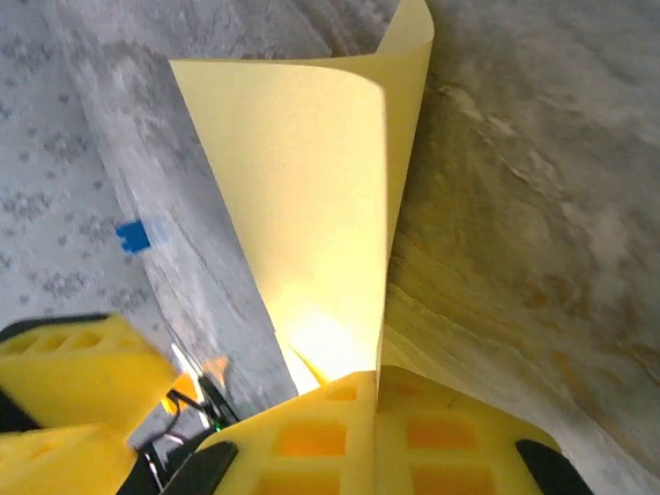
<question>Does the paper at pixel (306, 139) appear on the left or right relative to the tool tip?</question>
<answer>Left.</answer>
